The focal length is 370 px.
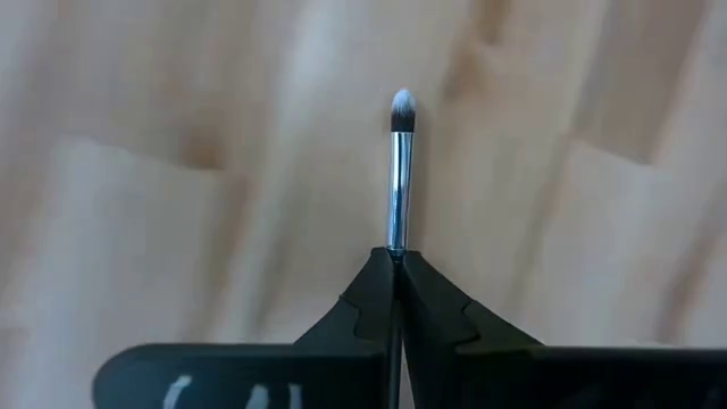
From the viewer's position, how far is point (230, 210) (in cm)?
9.5

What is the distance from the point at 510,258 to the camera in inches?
4.18

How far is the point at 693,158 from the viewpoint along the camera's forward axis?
10.8 centimetres

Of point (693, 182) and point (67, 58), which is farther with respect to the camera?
point (693, 182)

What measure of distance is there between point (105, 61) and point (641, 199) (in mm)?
147

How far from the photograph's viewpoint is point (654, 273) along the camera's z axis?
11.3cm

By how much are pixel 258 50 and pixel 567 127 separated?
0.084m

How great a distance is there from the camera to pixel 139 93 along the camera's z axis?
0.086m

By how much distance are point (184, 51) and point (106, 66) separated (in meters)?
0.017

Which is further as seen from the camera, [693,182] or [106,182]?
[693,182]

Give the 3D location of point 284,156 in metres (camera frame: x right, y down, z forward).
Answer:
(-0.021, -0.013, 0.095)

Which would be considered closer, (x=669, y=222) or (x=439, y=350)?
(x=439, y=350)

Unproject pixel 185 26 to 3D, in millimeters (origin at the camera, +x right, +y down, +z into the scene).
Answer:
(-42, -42, 84)

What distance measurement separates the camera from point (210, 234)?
9.5 centimetres

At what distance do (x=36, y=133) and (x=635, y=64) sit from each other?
5.99 inches

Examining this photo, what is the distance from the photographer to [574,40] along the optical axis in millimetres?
97

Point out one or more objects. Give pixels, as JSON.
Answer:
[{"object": "ferrule", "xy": [398, 236]}]

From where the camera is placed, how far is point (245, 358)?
0.034 metres
